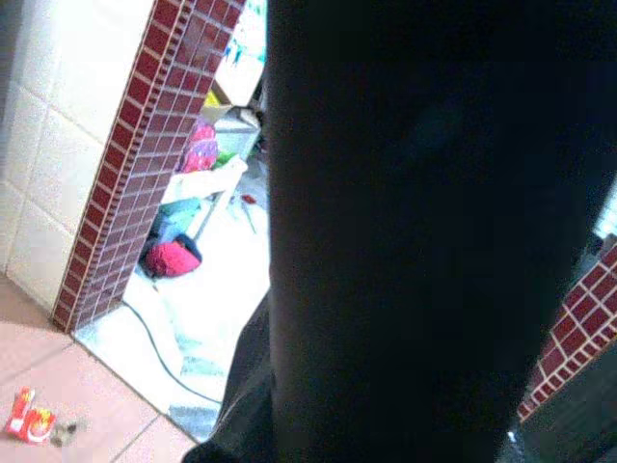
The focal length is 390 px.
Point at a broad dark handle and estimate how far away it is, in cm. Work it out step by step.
Pixel: (414, 231)
Edges: (271, 231), (588, 231)
Size in pixels = 588 − 271 = 317 px
Physical size ≈ 4.8 cm
Depth = focal length × physical size / size in pixels = 390 × 4.8 / 317 = 5.9 cm
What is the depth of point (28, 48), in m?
0.843
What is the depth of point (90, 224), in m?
0.864
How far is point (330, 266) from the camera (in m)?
0.062
